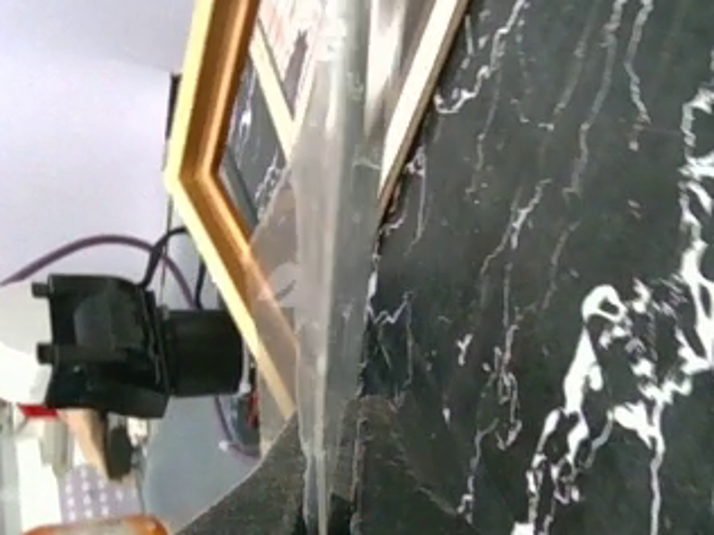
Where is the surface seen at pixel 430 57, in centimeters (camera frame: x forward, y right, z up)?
(41.9, 3.2, 8.9)

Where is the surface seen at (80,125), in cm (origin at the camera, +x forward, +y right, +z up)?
(90.5, -25.1, 12.9)

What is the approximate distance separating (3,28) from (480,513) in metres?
0.634

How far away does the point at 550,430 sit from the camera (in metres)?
0.346

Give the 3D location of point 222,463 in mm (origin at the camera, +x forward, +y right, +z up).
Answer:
(813, -111, -163)

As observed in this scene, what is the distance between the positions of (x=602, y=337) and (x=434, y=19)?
166 millimetres

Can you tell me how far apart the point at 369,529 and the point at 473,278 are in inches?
12.27

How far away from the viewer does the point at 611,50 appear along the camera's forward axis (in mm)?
308

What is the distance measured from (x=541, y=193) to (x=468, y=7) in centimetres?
9.1

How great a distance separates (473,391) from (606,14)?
0.529 ft

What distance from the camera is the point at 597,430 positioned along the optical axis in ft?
1.046

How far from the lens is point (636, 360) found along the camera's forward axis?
0.300 meters

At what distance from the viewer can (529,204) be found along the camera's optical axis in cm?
35.6

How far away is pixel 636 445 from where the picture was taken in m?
0.300

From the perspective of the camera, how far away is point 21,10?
0.830 metres

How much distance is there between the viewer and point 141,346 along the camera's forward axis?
625 mm

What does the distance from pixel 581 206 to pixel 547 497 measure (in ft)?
0.348

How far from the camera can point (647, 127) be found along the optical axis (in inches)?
11.55
